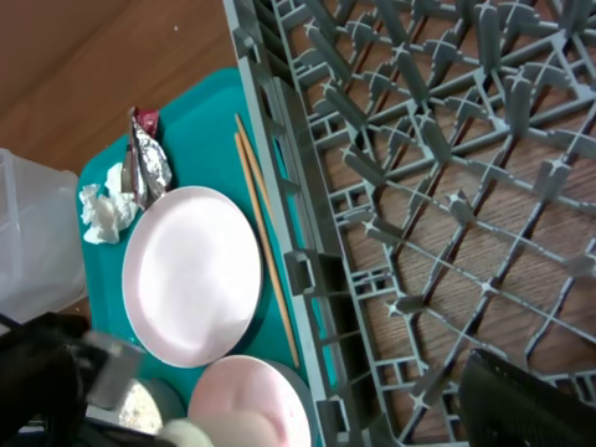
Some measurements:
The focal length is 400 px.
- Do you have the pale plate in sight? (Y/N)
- Y
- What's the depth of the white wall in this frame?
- no white wall visible
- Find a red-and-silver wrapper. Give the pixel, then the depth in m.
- 148,163, 0.442 meters
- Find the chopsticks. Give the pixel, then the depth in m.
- 265,236, 0.390 meters
